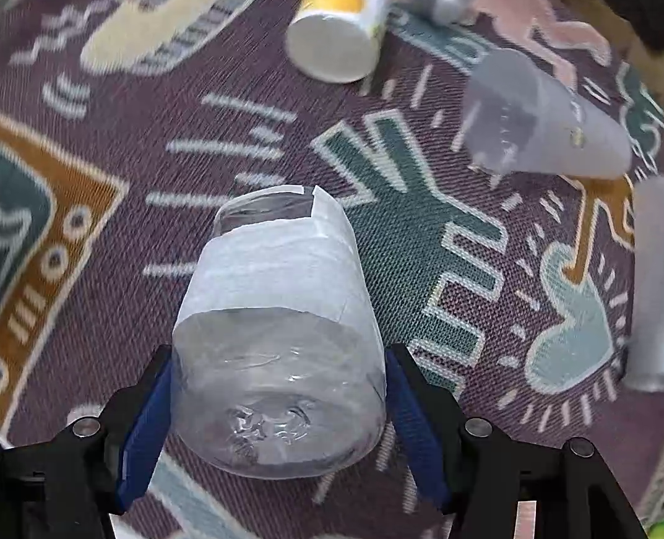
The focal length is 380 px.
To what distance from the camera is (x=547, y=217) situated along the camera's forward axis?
26.5 cm

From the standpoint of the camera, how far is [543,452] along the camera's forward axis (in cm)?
7.0

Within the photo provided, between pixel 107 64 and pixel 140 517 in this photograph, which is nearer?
pixel 140 517

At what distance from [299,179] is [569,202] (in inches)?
8.88

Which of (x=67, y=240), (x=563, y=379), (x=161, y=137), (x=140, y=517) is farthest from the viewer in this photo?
(x=563, y=379)

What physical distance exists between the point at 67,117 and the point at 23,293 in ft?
0.424

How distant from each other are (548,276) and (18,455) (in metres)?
0.306

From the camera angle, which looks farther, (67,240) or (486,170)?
(486,170)

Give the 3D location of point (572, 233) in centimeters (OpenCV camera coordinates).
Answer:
(19.8, -2.7, 26.7)

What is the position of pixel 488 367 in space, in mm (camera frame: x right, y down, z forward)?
(104, 64, 230)

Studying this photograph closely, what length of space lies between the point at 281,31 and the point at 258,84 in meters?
0.060

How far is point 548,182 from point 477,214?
87 mm

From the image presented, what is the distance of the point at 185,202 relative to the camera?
214 millimetres

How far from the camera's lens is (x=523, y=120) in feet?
0.656

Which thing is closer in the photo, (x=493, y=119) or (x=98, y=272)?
(x=98, y=272)

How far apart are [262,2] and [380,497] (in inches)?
14.79

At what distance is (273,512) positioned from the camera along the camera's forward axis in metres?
0.189

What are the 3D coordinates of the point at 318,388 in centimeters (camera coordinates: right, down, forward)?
(-0.3, 2.9, 8.9)

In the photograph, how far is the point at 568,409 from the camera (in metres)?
0.236

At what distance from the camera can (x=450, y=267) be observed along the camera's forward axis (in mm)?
239

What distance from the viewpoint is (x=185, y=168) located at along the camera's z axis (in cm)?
21.8

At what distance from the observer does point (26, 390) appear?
171 mm

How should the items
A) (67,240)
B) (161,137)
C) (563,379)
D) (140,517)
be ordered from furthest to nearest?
(563,379)
(161,137)
(67,240)
(140,517)
